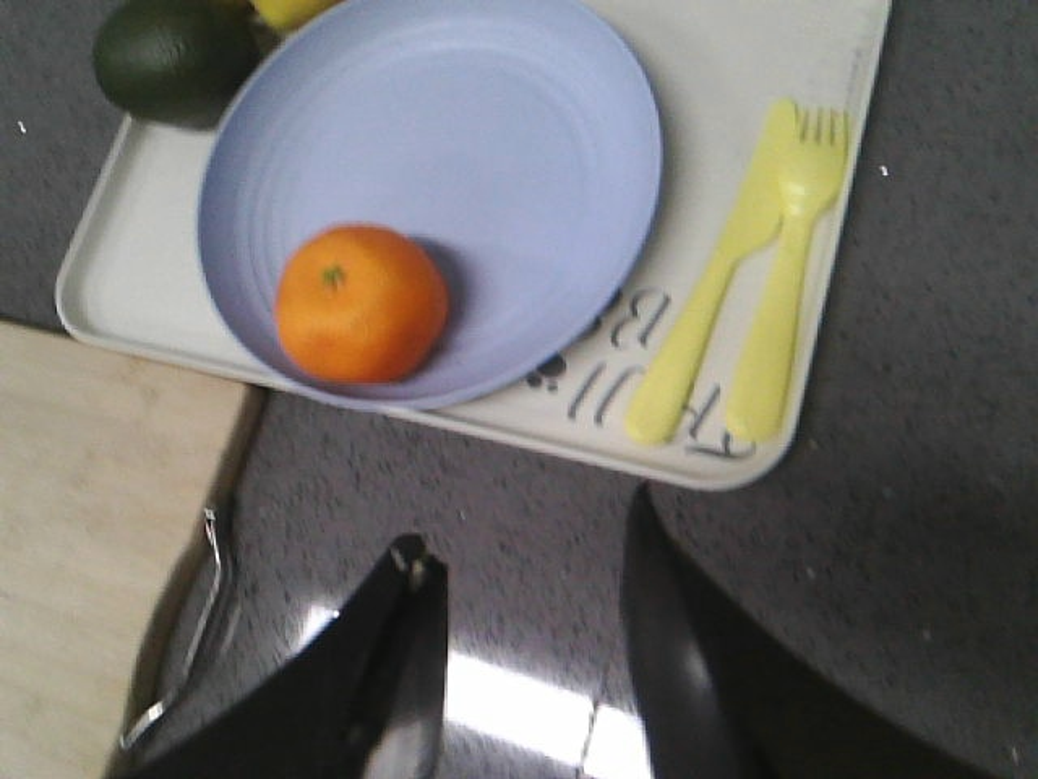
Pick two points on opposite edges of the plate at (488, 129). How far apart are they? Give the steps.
True size ≈ 21.8 cm
Opposite edges: (200, 204), (654, 204)
Apparent size = 654 - 200 = 454 px
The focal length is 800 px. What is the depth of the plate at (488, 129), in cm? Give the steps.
Distance = focal length * true size / apparent size = 800 * 21.8 / 454 = 38.4 cm
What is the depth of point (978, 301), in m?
0.322
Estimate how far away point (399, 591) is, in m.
0.094
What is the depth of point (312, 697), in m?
0.074
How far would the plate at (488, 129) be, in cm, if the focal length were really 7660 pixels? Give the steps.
Distance = focal length * true size / apparent size = 7660 * 21.8 / 454 = 367.8 cm
